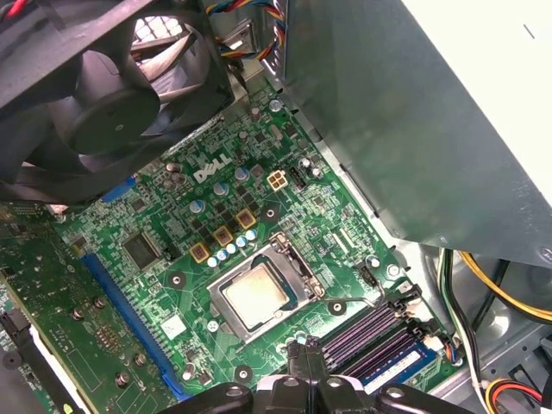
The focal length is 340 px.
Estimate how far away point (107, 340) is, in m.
0.184
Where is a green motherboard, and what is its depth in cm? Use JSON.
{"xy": [228, 241], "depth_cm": 21.6}
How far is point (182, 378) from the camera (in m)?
0.220
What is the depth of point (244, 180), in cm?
22.4
